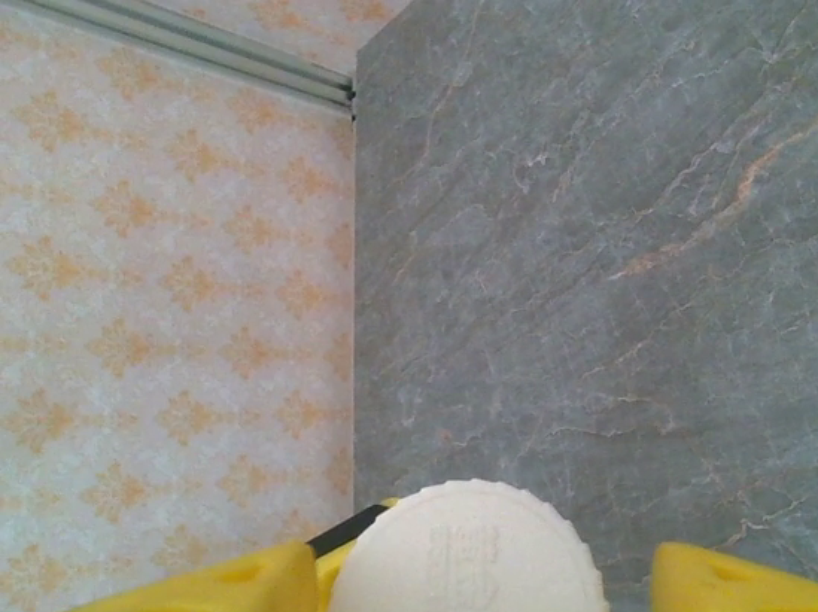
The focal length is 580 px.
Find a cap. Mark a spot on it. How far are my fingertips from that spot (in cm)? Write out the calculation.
Where the fingertips would meet: at (485, 571), depth ≈ 9.3 cm
Cap: at (470, 602), depth ≈ 8.8 cm
Forward = object depth − fingertip depth = 8.8 − 9.3 = -0.5 cm
Right of the fingertips ≈ -0.2 cm
Down from the fingertips ≈ 0.3 cm
Straight-line distance = √(forward² + right² + down²) = √((-0.5)² + (-0.2)² + 0.3²) = 0.6 cm
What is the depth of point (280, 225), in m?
0.689
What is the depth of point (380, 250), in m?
0.612
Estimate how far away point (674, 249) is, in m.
0.345
